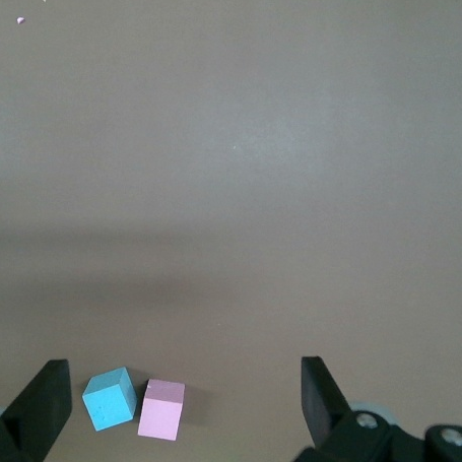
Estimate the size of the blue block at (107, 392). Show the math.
Physical size ≈ 8.0 cm
Edge pixels: (101, 374), (118, 424)
Size in the image = √((118 − 101)² + (424 − 374)²) = 53 px
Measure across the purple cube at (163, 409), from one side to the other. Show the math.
Physical size ≈ 6.0 cm
Edge pixels: (142, 406), (181, 412)
Size in the image = √((181 − 142)² + (412 − 406)²) = 39 px
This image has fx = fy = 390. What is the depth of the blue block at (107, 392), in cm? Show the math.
Distance from the camera = focal length × physical size / size in the image = 390 × 8.0 / 53 = 58.9 cm
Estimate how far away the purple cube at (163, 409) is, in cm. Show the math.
Distance from the camera = focal length × physical size / size in the image = 390 × 6.0 / 39 = 60.0 cm
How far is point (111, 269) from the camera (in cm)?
62.2
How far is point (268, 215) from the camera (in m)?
0.62
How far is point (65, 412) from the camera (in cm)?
14.4
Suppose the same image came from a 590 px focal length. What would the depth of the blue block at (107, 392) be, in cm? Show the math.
Distance from the camera = focal length × physical size / size in the image = 590 × 8.0 / 53 = 89.1 cm
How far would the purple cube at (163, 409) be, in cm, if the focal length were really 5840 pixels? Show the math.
Distance from the camera = focal length × physical size / size in the image = 5840 × 6.0 / 39 = 898.5 cm
